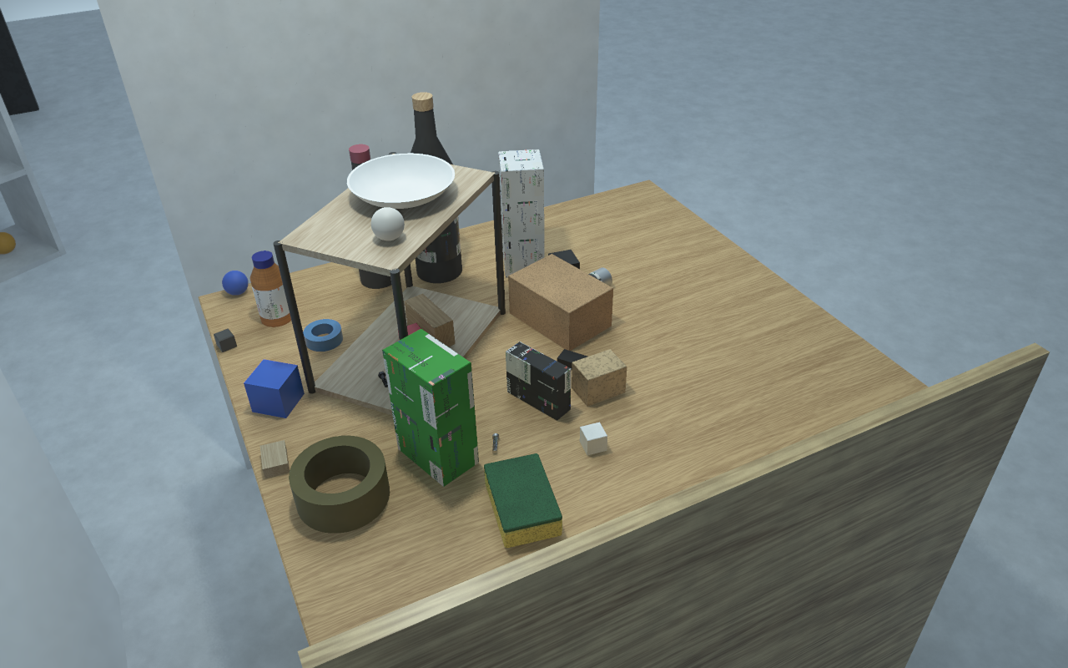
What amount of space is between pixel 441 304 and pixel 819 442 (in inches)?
25.17

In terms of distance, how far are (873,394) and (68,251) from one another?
2.468 m

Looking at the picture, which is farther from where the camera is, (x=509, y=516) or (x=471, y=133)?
(x=471, y=133)

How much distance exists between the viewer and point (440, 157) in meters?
1.254

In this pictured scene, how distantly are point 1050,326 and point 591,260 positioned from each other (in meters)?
1.543

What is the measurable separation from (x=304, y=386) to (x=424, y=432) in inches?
10.55

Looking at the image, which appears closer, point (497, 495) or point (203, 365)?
point (497, 495)

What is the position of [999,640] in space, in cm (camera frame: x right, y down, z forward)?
(84.2, 55.5, 151.4)

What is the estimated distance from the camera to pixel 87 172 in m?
3.082

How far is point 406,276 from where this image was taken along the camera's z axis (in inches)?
52.33

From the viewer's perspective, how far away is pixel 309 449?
39.38 inches

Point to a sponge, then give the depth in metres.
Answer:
[522,500], 0.951 metres

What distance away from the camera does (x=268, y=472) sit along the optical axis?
3.363ft

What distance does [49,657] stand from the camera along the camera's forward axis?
1.070 meters

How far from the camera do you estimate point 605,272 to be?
4.350ft

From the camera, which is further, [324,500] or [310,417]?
[310,417]

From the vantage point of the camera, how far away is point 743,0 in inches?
183.67

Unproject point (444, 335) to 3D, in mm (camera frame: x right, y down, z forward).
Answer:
(-129, 2, 1198)
